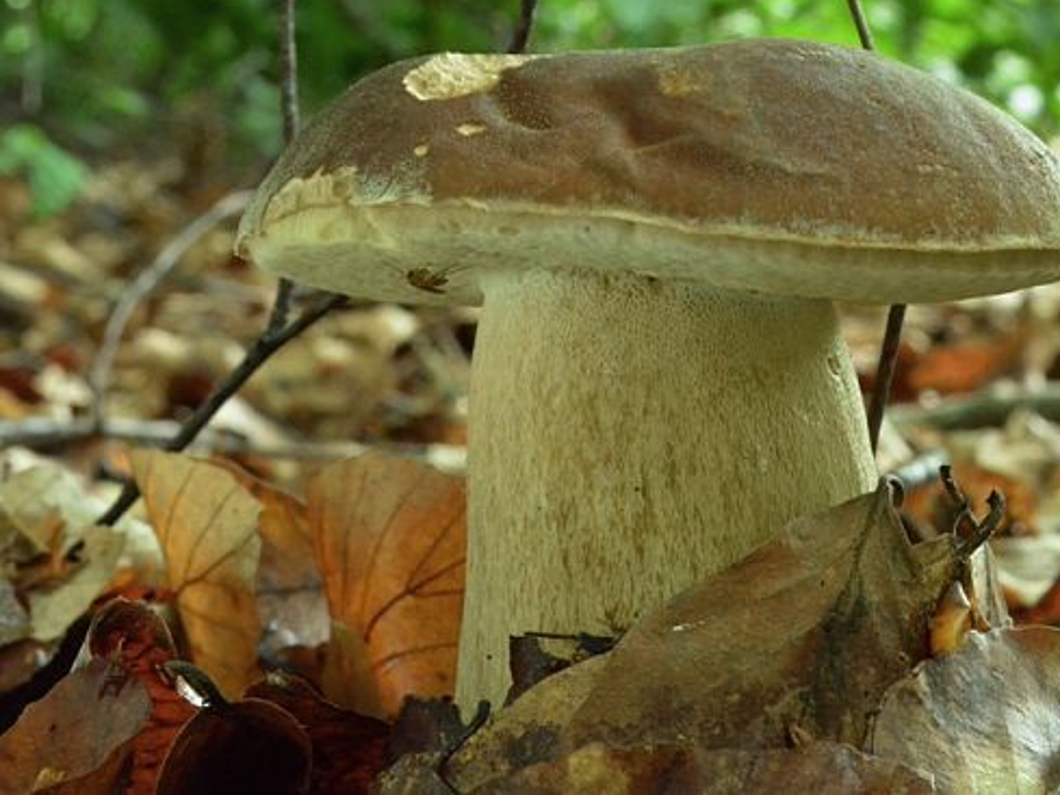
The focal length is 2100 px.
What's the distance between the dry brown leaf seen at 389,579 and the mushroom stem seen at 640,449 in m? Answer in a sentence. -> Measured point to point, the dry brown leaf seen at 389,579 and the mushroom stem seen at 640,449 are 0.069 m apart.
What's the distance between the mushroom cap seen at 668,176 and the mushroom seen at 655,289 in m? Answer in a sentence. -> Measured point to point, the mushroom cap seen at 668,176 and the mushroom seen at 655,289 are 0.039 m apart.
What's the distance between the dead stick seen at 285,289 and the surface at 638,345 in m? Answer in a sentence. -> Measured point to point, the dead stick seen at 285,289 and the surface at 638,345 are 0.101 m apart.
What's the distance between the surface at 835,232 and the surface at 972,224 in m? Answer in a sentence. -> Measured point to point, the surface at 835,232 and the surface at 972,224 are 0.020 m apart.
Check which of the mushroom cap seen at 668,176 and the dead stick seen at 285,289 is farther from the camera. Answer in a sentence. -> Comparing how far the mushroom cap seen at 668,176 and the dead stick seen at 285,289 are from the camera, the farther is the dead stick.
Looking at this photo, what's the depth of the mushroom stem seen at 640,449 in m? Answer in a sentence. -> The mushroom stem seen at 640,449 sits 0.302 m from the camera.
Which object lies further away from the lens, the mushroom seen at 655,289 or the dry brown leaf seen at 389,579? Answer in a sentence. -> Ranking the mushroom seen at 655,289 and the dry brown leaf seen at 389,579 by depth, the farther comes out as the dry brown leaf.
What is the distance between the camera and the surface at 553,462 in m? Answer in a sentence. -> Along the camera's viewing axis, the surface at 553,462 is 0.306 m out.
